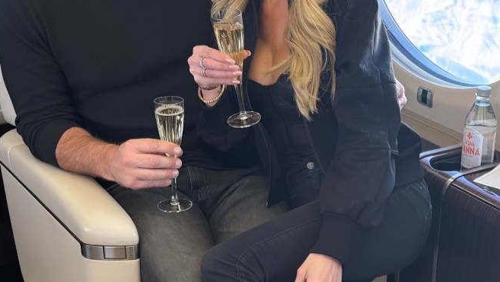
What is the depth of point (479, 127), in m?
2.299
